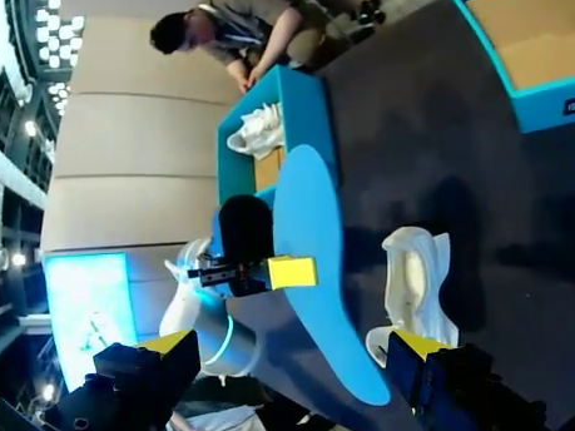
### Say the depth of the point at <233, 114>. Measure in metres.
~0.749 metres

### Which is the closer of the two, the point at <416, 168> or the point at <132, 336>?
The point at <416, 168>

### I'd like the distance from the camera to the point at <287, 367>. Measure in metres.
~0.757 metres

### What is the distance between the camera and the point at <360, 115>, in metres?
~0.541 metres

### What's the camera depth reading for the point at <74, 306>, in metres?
~1.253 metres

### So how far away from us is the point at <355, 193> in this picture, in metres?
~0.558 metres

